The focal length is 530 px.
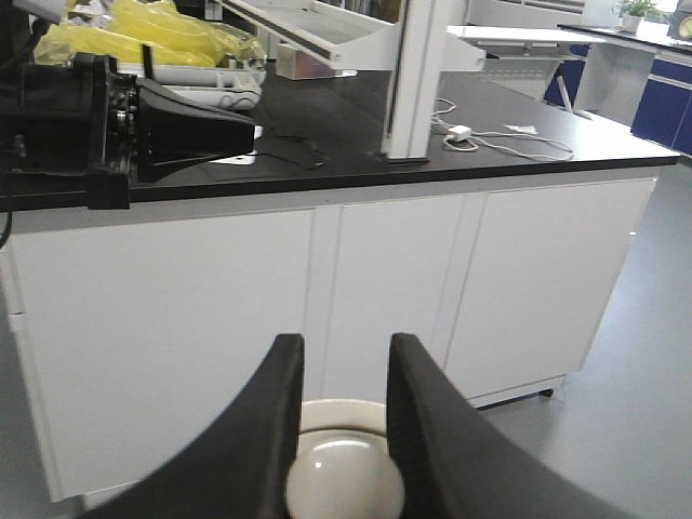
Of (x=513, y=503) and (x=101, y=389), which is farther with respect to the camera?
(x=101, y=389)

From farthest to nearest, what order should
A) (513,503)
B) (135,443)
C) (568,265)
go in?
(568,265) → (135,443) → (513,503)

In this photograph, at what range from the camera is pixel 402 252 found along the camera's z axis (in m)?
1.139

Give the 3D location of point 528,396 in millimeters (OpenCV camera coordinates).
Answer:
(557, 477, 1627)

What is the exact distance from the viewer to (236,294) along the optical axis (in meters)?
1.037

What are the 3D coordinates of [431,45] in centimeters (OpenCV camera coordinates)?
(16.3, -35.7, 99.6)

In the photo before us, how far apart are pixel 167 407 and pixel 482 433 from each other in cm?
113.7

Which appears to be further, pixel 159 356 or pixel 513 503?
pixel 159 356

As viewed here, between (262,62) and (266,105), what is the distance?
426mm

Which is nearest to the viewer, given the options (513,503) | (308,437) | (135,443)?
(513,503)

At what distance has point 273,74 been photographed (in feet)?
5.777

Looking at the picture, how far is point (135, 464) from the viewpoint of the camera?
114.7cm

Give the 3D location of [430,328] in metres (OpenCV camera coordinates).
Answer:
(0.209, 0.214, 1.286)

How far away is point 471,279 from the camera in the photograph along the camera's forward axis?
1259mm

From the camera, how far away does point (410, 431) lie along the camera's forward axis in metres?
0.089

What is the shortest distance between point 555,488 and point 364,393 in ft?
4.233

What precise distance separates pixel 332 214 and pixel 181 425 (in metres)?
0.560

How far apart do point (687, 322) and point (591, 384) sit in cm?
65.5

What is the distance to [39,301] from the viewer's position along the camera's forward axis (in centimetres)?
90.2

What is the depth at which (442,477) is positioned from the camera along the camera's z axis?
0.070m

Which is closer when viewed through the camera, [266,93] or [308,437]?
[308,437]

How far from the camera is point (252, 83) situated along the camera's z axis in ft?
4.510

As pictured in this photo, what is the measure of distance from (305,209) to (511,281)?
597 mm
